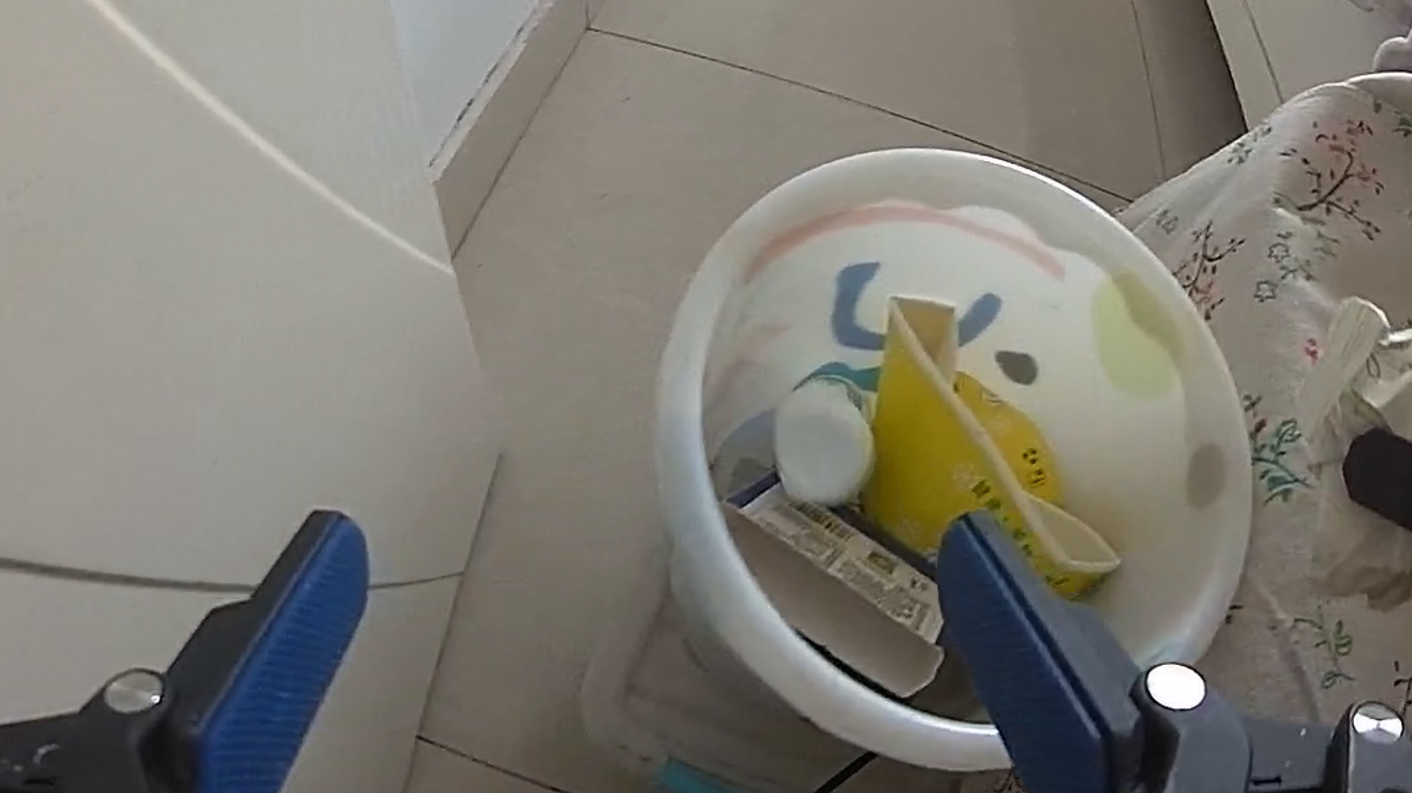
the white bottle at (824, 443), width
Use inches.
About 1.4 inches, judging by the image.
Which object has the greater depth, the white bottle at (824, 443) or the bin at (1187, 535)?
It would be the white bottle.
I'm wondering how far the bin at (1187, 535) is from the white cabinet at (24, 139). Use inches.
approx 12.0 inches
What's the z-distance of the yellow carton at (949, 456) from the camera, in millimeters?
About 259 millimeters.
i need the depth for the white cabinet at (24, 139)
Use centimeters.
9.4 centimeters or so.
